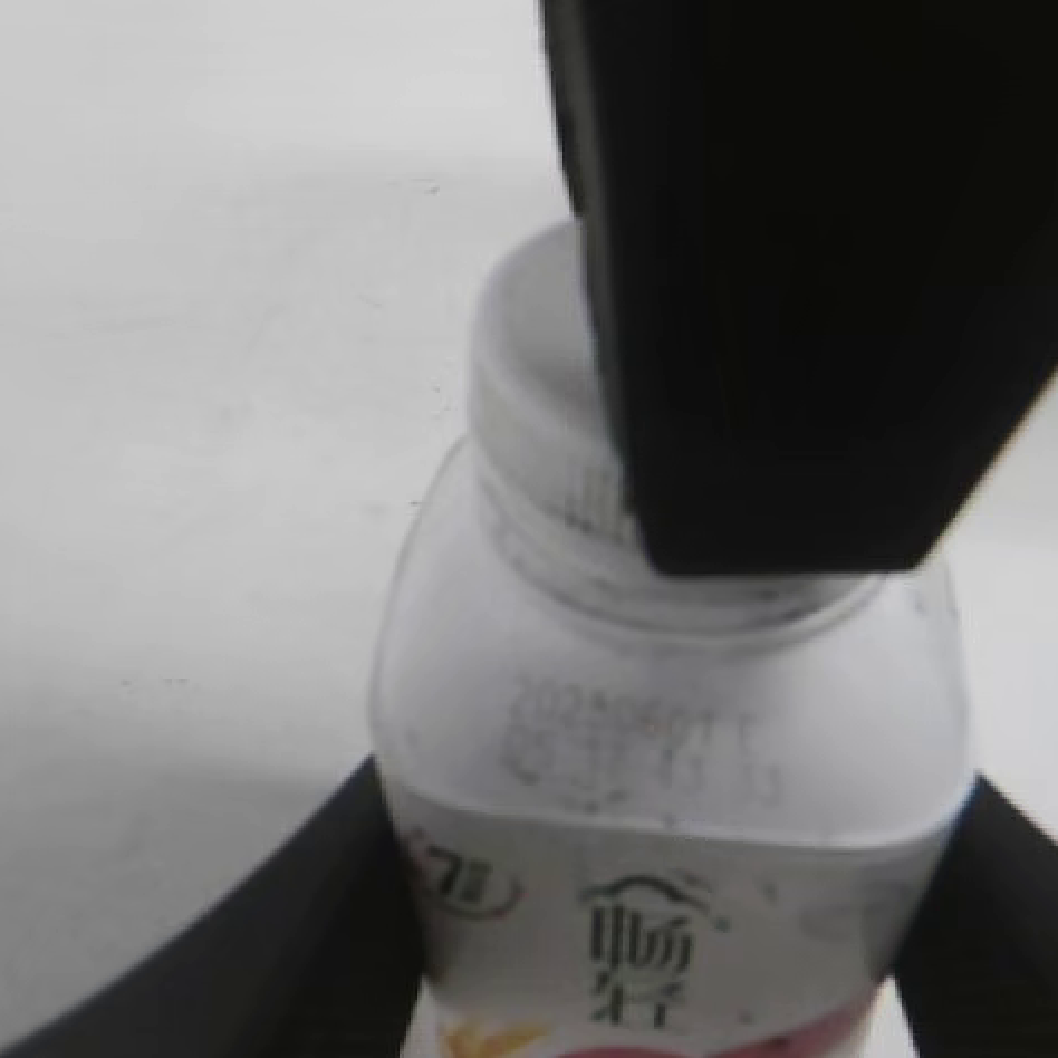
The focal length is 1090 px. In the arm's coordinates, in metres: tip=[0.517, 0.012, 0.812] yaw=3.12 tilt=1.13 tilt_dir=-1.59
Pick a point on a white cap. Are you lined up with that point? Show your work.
White cap: pixel (534, 391)
Where the gripper would land if lowered straight down: (661, 823)
Error right in the image ≈ -0.010 m
Error up in the image ≈ 0.005 m
Image right, in the arm's axes = (cos(yaw), sin(yaw)) = (cos(3.12), sin(3.12)) = (-1.000, 0.022)
Image up, in the arm's axes = (-sin(yaw), cos(yaw)) = (-0.022, -1.000)
Move = error right × image right + error up × image up = -0.010 × (-1.000, 0.022) + 0.005 × (-0.022, -1.000) = (0.010, -0.005) m
New position = tip + move = (0.517, 0.012) + (0.010, -0.005) = (0.527, 0.007) m
Length of the move = √(0.010² + (-0.005)²) = 0.011 m
Lined up (within 0.02 m)? 0.011 < 0.02, so yes
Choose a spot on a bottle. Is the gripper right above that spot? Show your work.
Bottle: pixel (677, 797)
Where the gripper would land if lowered straight down: (661, 823)
Error right in the image ≈ 0.001 m
Error up in the image ≈ -0.014 m (measured parallel to the ground, though from here the point appears above the landing spot)
Image right, in the arm's axes = (cos(yaw), sin(yaw)) = (cos(3.12), sin(3.12)) = (-1.000, 0.022)
Image up, in the arm's axes = (-sin(yaw), cos(yaw)) = (-0.022, -1.000)
Move = error right × image right + error up × image up = 0.001 × (-1.000, 0.022) + (-0.014) × (-0.022, -1.000) = (-0.001, 0.014) m
New position = tip + move = (0.517, 0.012) + (-0.001, 0.014) = (0.516, 0.026) m
Length of the move = √((-0.001)² + 0.014²) = 0.014 m
Lined up (within 0.02 m)? 0.014 < 0.02, so yes
